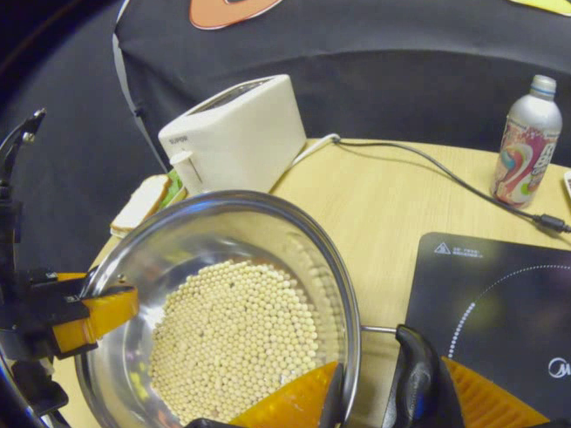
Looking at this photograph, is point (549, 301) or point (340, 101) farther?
point (340, 101)

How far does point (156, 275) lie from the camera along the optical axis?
0.857 ft

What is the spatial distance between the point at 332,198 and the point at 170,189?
0.312m

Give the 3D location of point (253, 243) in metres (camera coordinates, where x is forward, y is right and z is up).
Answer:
(0.243, -0.028, -0.028)

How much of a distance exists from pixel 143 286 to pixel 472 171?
47.5cm

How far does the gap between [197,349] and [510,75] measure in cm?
65.8

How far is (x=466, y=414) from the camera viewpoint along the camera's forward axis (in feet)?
0.188

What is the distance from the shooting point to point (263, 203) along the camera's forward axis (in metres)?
0.216

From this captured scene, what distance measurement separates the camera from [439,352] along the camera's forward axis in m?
0.153

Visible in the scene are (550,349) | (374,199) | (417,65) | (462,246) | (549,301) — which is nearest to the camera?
(550,349)

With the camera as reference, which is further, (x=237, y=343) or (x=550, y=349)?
(x=237, y=343)

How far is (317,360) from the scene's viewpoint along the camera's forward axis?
17.2cm

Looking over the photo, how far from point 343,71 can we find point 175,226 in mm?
489

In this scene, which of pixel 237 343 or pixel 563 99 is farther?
pixel 563 99

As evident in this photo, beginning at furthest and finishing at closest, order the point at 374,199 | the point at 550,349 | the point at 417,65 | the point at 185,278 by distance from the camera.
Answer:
the point at 417,65 > the point at 374,199 > the point at 185,278 > the point at 550,349

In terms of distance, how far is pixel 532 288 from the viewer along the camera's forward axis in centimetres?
15.5

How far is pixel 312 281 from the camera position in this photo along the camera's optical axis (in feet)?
0.643

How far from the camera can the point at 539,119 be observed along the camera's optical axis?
19.5 centimetres

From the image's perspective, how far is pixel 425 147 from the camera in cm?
44.9

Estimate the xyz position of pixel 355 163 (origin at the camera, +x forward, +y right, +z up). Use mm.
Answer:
(465, 113, 99)

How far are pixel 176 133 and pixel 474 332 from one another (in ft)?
1.325

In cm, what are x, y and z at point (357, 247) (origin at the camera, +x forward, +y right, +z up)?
(31.8, 8.4, -4.3)

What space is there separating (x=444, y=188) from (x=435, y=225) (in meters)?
0.086
